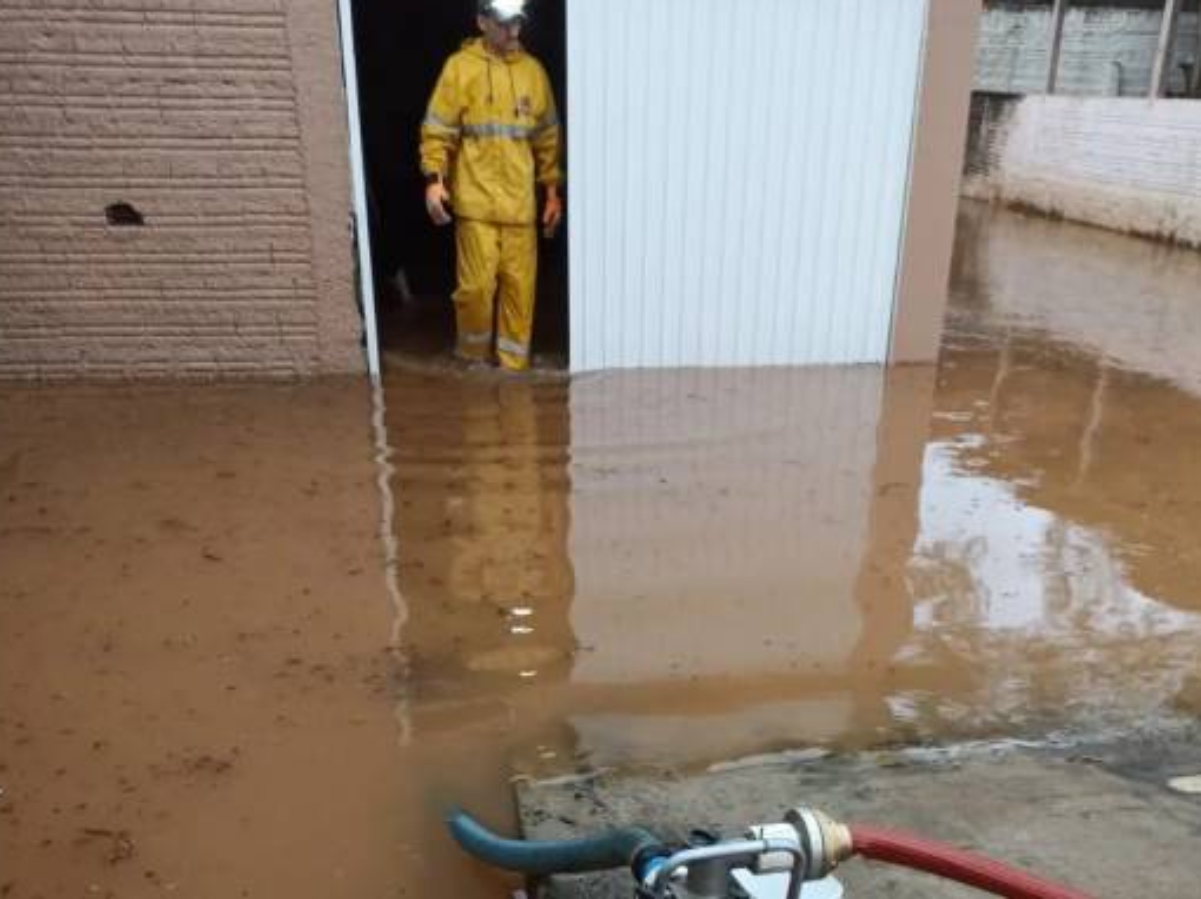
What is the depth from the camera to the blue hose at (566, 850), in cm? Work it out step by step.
Opposite edges: (448, 824), (659, 844)
Physical size parallel to the image plane ≈ 36.4 cm
Size in the image = √((659 - 448)² + (844 - 824)²) = 212 px
Focal length ≈ 1010 px
Depth = focal length × physical size / size in the image = 1010 × 36.4 / 212 = 173.4 cm
